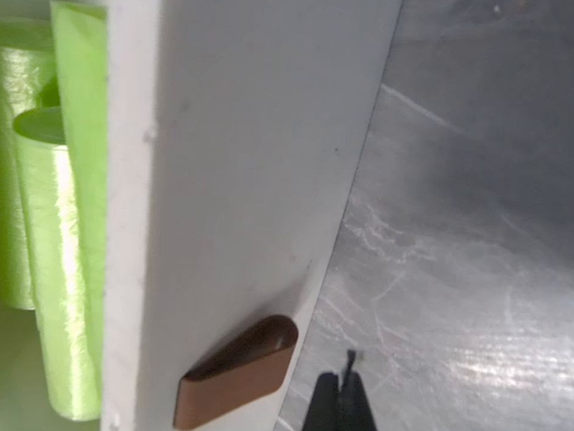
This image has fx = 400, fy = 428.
The brown handle at (238, 373) and the surface at (570, 227) differ in depth, and the closer of them is the surface at (570, 227).
The surface at (521, 220) appears at a camera distance of 10.3 cm.
From the viewpoint of this photo, the surface at (464, 11) is 9.7 cm away.
